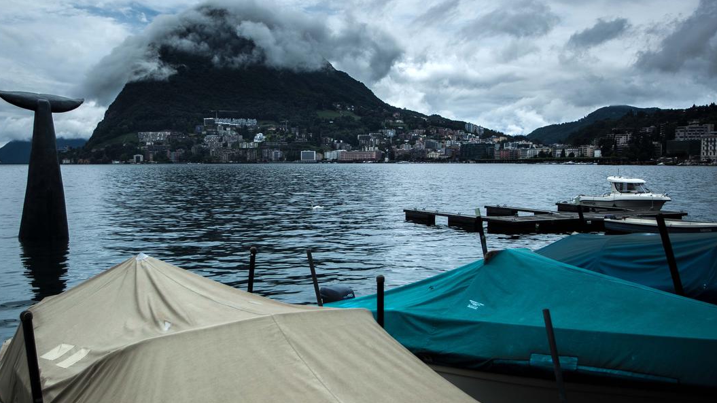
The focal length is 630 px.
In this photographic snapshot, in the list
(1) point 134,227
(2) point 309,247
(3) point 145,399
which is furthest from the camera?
(1) point 134,227

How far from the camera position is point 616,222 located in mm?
37269

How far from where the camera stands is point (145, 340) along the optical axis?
20.9ft

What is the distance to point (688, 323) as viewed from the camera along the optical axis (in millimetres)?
9956

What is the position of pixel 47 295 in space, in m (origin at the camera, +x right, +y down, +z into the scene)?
(-10.90, 3.29, 21.52)

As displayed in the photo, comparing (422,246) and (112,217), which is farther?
(112,217)

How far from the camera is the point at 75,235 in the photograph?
123ft

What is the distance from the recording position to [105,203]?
213ft

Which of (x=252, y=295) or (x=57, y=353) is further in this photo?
(x=252, y=295)

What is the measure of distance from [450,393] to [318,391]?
1.44 meters

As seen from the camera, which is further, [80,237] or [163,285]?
[80,237]

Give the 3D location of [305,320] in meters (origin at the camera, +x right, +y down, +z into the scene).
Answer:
(-0.58, 1.30, 6.85)

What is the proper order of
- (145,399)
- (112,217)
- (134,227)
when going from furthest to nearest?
1. (112,217)
2. (134,227)
3. (145,399)

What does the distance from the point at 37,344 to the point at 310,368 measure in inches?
179

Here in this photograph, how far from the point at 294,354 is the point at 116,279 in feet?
14.1

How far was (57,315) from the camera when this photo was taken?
903 cm

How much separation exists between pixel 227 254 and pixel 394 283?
10.1m

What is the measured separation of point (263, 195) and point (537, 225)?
41599 millimetres

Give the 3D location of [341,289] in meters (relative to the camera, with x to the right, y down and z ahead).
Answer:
(-0.44, 2.25, 16.03)

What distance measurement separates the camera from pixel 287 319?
265 inches

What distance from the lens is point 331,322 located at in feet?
23.0

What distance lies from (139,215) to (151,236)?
1463 cm

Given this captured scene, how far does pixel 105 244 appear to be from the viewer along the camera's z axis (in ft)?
112
